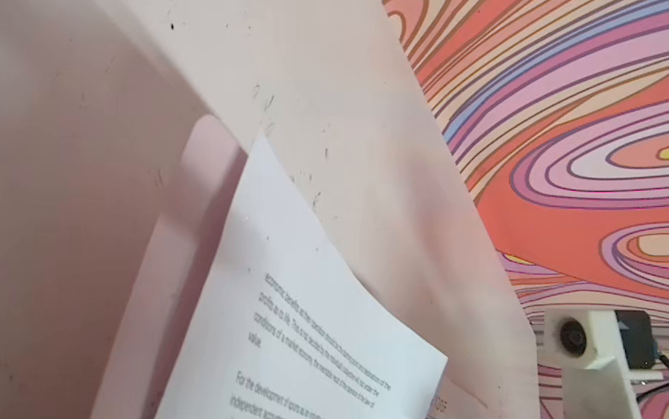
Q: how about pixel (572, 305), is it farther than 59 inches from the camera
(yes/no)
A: no
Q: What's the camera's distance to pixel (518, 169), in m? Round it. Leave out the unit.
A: 0.63
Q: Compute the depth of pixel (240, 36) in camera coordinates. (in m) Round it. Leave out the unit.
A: 0.21
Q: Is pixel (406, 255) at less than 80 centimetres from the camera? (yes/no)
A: yes
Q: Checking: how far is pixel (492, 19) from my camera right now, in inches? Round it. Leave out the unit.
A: 18
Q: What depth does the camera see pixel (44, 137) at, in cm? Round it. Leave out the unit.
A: 12
